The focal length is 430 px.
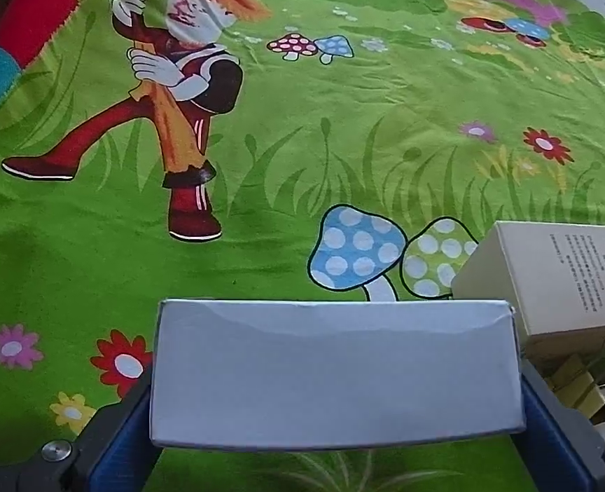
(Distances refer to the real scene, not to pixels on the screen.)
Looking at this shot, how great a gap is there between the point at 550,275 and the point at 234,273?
5.30 inches

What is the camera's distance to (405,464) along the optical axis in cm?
15.6

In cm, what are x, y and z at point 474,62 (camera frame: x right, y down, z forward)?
(14.0, -15.3, 31.4)

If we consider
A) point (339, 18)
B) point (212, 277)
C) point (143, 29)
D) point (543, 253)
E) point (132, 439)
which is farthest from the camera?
point (339, 18)

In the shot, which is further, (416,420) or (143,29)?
(143,29)

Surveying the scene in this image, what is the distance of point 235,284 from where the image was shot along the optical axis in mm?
192

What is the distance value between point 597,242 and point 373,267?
10.6cm

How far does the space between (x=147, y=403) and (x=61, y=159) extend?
0.153 metres

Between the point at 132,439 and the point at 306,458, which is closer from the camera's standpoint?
the point at 132,439

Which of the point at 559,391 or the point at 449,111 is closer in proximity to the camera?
the point at 559,391

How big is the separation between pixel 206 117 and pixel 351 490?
0.710 feet

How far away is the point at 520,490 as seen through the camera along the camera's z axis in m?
0.148

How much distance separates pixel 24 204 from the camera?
0.169 m

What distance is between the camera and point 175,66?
0.862ft

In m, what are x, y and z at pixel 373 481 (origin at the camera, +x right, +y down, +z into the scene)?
(0.027, 0.094, 0.153)

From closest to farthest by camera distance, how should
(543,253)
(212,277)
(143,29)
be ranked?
(543,253), (212,277), (143,29)

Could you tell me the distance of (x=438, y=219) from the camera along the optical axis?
8.73 inches

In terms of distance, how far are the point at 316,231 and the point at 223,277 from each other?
0.051 metres

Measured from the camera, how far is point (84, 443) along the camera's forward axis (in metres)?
0.075

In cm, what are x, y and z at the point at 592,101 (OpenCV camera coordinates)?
(25.7, -13.0, 30.8)

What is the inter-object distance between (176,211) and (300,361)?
144 millimetres

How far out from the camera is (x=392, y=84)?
284mm

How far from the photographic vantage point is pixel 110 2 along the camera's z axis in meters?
0.229
